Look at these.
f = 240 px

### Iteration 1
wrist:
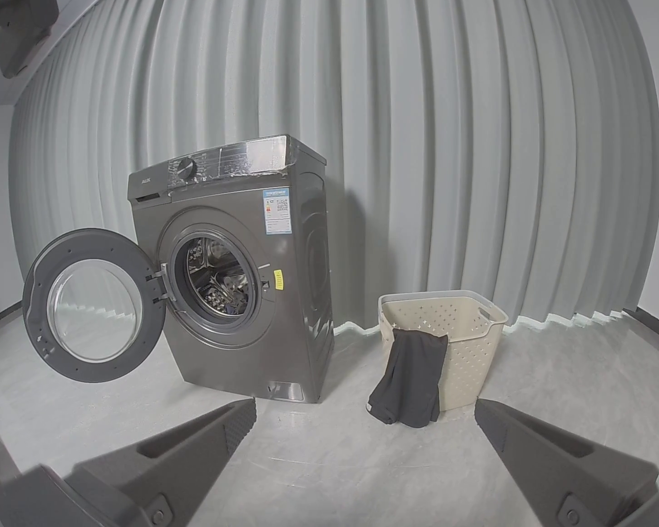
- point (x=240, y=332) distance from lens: 71cm.
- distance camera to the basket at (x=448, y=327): 82cm.

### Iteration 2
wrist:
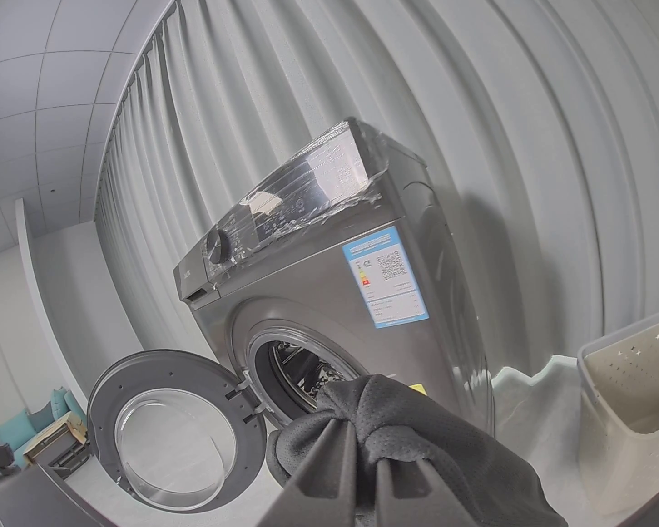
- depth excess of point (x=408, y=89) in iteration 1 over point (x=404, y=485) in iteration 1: 45cm.
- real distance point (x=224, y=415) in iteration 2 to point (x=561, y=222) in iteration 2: 108cm.
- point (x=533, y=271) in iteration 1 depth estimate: 101cm.
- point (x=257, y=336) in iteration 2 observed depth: 44cm.
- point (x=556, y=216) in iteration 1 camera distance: 88cm.
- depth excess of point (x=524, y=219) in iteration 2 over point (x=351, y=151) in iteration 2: 34cm.
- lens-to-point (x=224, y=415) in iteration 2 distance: 48cm.
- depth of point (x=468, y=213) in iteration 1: 100cm.
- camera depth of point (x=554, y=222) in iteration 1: 89cm.
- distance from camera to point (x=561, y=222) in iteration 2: 51cm.
